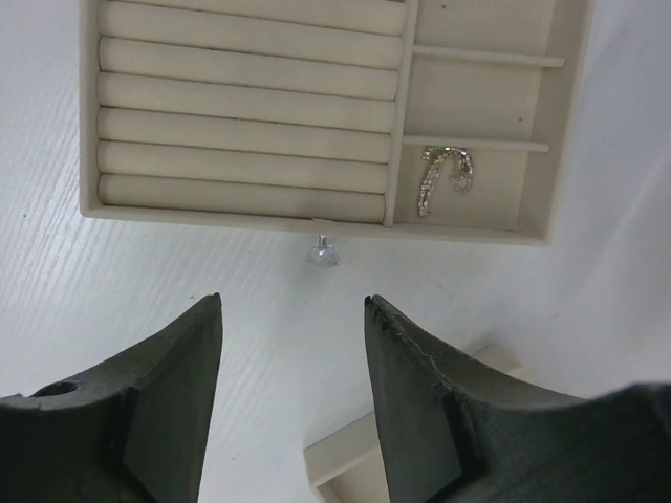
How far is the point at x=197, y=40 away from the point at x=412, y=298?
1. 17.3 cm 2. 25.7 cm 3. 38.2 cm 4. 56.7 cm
1
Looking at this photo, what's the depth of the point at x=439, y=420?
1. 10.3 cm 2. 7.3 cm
2
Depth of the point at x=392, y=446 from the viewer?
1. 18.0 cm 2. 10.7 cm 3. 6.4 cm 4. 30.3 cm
2
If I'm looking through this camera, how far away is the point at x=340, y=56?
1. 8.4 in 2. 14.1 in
1
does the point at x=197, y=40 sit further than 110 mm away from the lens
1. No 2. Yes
2
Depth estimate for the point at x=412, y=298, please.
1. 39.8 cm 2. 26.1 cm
2
